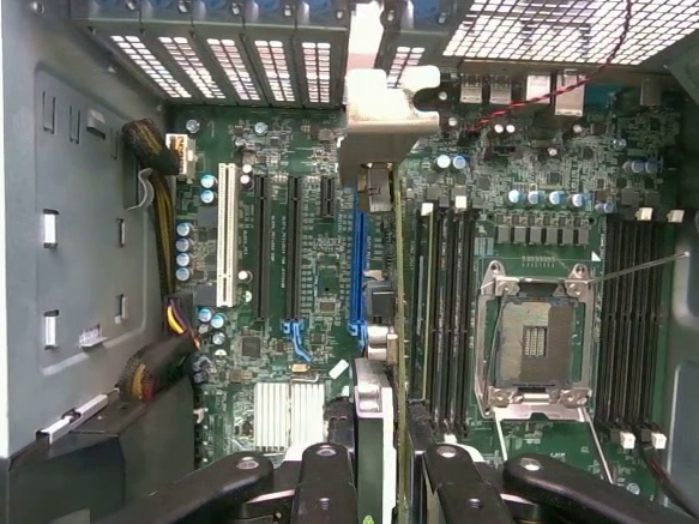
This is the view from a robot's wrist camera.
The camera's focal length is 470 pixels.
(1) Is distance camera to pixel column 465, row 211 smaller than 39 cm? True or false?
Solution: true
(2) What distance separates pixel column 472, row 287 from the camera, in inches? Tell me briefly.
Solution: The distance from the camera to pixel column 472, row 287 is 11.8 in.
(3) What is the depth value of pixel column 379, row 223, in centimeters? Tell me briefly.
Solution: Looking through the camera, pixel column 379, row 223 is about 29.7 cm away.
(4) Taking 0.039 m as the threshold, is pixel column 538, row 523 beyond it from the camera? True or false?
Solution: true
